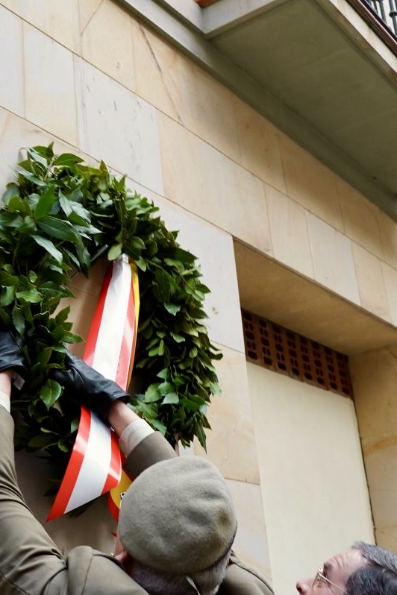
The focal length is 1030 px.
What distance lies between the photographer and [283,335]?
5953 millimetres

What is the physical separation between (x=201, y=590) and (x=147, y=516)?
0.20 meters

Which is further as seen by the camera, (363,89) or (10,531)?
(363,89)

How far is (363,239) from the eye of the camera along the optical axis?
20.4ft

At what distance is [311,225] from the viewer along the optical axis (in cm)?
554

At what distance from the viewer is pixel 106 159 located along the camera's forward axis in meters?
3.91

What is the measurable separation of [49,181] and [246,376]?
163 centimetres

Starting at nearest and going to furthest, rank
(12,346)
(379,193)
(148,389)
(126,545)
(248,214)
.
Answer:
(126,545) → (12,346) → (148,389) → (248,214) → (379,193)

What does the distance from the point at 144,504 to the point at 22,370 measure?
0.86m

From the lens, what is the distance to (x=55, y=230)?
3112mm

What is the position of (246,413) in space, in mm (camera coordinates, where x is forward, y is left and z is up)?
(4359, -201, -487)

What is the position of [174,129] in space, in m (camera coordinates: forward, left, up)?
(4.45, 0.11, 0.73)

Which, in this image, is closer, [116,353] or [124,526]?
[124,526]

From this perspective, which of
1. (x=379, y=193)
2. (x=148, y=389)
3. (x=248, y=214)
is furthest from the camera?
(x=379, y=193)

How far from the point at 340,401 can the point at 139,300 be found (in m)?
3.16

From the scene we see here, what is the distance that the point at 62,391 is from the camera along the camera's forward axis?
299 cm

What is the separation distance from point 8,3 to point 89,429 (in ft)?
5.19

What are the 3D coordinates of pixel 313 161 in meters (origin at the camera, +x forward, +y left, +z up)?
(5.82, -0.64, 0.77)

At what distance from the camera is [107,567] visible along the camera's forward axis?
7.01 ft

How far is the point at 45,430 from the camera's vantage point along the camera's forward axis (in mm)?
2939

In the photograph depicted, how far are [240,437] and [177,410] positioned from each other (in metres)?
0.88

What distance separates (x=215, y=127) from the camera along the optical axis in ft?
15.8

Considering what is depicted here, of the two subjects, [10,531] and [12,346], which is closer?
[10,531]
